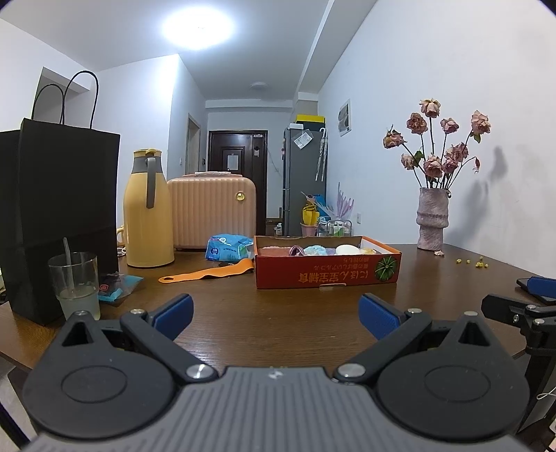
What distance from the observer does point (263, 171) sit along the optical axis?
4.989 metres

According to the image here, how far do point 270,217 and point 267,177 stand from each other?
80.1 centimetres

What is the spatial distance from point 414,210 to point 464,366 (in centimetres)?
150.4

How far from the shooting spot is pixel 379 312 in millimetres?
114

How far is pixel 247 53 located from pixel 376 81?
75.71 inches

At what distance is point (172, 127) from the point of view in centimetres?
283.7

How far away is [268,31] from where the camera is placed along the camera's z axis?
2.235 meters

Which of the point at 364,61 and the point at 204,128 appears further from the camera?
the point at 204,128

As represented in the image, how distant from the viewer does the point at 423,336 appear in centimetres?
8.0

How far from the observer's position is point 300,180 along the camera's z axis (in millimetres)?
3358

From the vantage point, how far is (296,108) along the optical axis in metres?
3.912

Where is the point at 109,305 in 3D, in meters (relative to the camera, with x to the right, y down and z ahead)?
(-0.304, 0.132, 0.387)

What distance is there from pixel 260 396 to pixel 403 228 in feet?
5.385

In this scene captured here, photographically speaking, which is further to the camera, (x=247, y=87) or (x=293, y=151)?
(x=247, y=87)

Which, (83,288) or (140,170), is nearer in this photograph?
(83,288)

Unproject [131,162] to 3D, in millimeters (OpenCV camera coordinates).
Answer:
(-1755, -834, 2690)

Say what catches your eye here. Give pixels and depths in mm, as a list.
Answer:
- bench [278,313]: 416 mm
- blue packet [227,247]: 708 mm
- red box [326,274]: 526 mm
- orange strap [208,274]: 580 mm

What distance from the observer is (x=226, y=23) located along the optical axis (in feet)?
6.624
